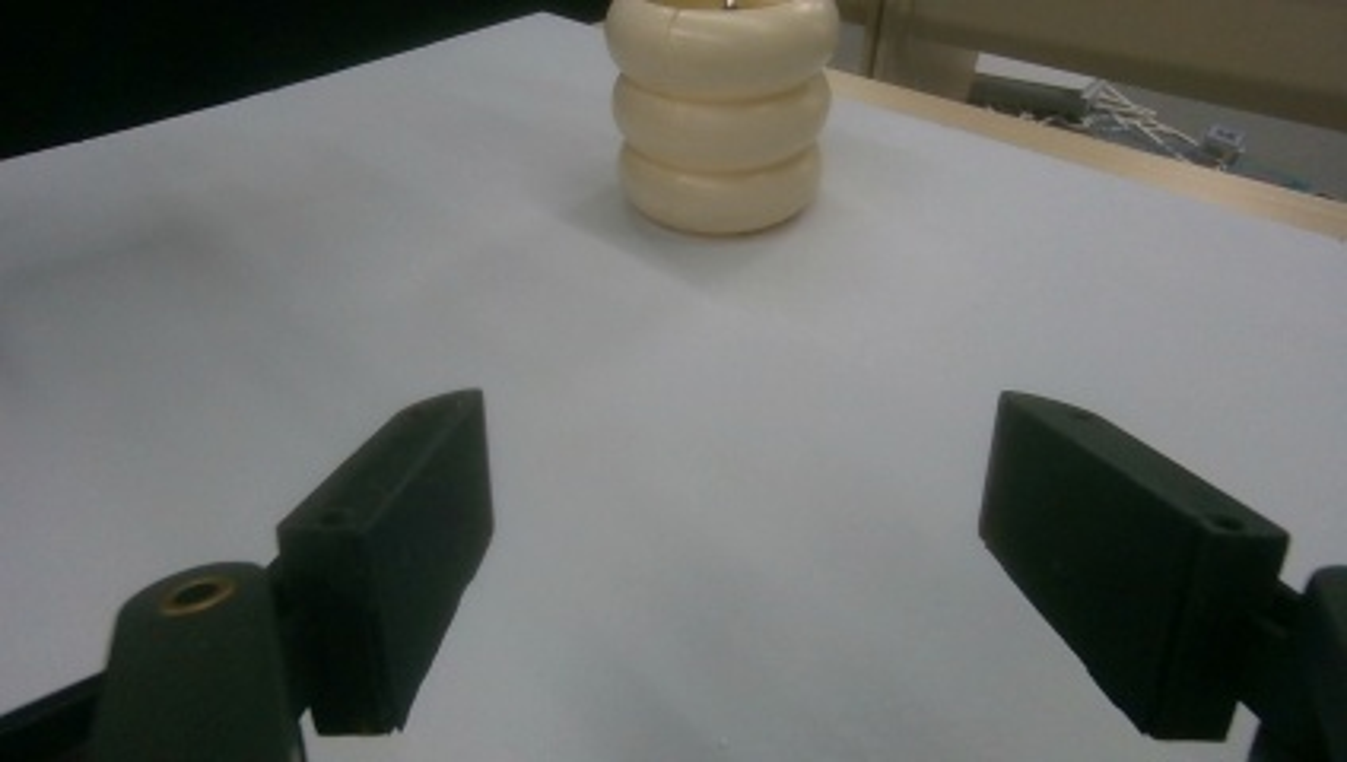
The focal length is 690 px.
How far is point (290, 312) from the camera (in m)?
0.297
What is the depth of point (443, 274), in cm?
31.7
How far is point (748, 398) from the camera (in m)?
0.252
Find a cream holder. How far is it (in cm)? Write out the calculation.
Pixel: (722, 100)
Edge pixels: (614, 117), (824, 117)
Apparent size = 824 − 614 = 210 px
Physical size ≈ 9.5 cm
Distance from the camera = focal length × physical size / apparent size = 690 × 9.5 / 210 = 31.2 cm
